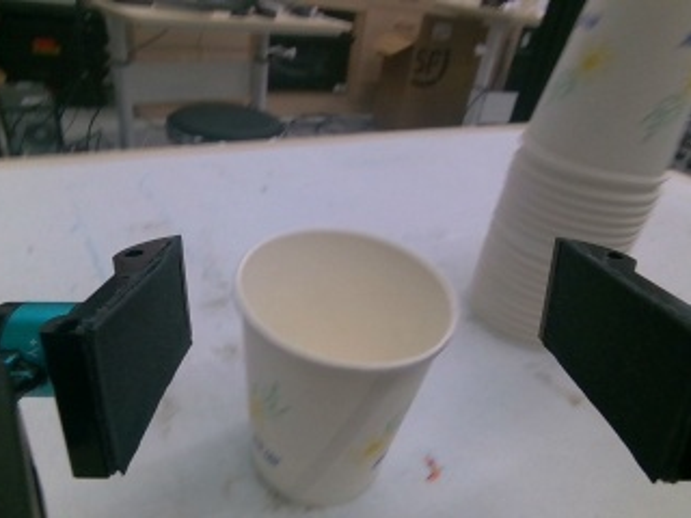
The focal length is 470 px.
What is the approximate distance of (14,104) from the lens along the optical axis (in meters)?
1.342

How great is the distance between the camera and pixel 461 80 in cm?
268.2

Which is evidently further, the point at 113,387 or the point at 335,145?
the point at 335,145

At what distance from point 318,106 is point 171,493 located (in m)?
2.880

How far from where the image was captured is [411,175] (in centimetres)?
47.5

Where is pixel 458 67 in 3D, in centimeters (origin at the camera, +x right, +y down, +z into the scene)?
(62.8, -106.5, 263.2)

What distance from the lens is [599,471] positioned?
20.5 cm

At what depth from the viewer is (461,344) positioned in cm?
26.3

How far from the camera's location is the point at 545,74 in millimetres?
1407

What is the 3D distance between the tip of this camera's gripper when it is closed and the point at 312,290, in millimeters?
57

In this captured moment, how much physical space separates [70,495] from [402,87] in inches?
105.49

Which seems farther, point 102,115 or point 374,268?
point 102,115

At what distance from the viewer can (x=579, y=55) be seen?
8.43 inches

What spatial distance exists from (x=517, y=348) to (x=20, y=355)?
248mm

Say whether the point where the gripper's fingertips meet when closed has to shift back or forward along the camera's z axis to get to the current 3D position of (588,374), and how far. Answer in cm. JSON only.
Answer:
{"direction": "back", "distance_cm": 2.3}

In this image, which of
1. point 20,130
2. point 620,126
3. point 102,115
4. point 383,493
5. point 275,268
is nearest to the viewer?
point 275,268

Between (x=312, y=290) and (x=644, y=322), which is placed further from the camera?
(x=312, y=290)

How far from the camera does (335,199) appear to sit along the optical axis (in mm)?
399

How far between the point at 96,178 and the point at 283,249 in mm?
282

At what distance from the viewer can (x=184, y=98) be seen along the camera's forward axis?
1.838 metres

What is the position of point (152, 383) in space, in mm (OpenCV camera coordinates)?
(-35, 22, 82)

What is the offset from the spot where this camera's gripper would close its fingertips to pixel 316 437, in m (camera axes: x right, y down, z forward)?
(-0.013, 0.047, 0.029)

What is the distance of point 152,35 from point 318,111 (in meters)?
1.213

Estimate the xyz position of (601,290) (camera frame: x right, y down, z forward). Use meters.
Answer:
(0.047, 0.006, 0.088)

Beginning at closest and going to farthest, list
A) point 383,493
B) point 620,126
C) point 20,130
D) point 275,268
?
1. point 275,268
2. point 383,493
3. point 620,126
4. point 20,130

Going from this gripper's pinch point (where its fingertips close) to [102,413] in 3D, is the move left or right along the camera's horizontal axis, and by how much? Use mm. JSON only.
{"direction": "left", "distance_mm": 39}

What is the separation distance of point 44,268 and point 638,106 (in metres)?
0.311
